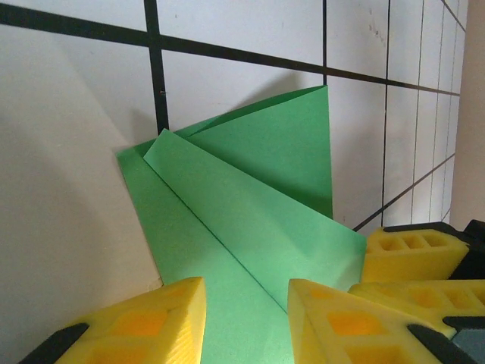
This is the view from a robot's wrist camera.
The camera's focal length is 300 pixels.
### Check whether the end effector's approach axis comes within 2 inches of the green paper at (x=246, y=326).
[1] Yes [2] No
1

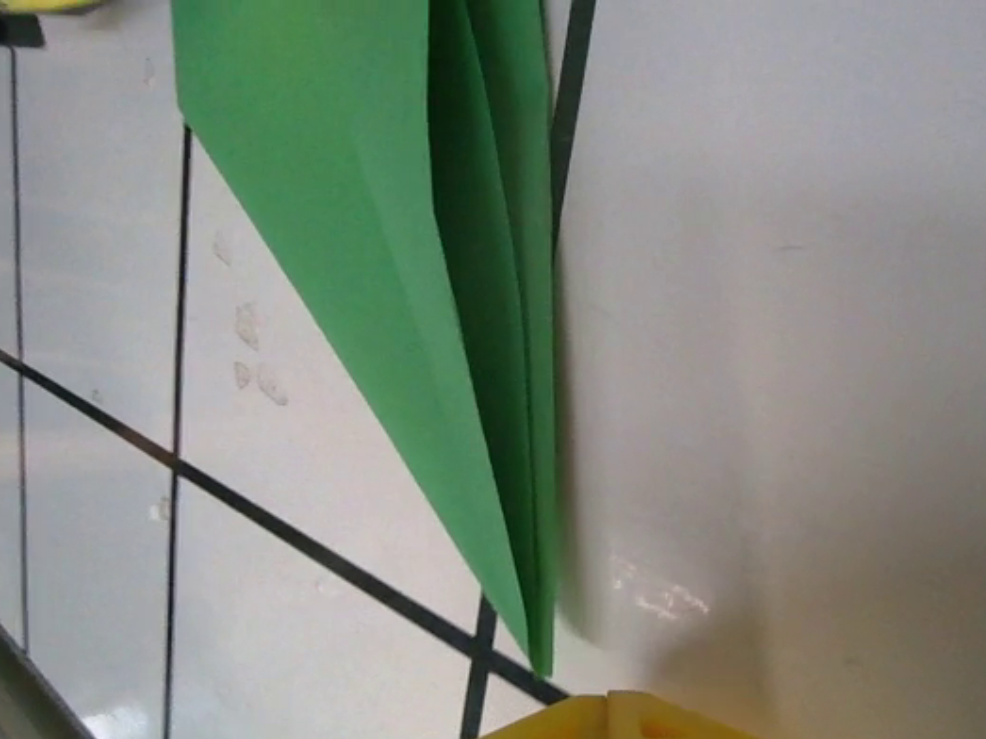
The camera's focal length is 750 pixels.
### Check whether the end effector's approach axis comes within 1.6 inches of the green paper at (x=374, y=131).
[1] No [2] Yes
1

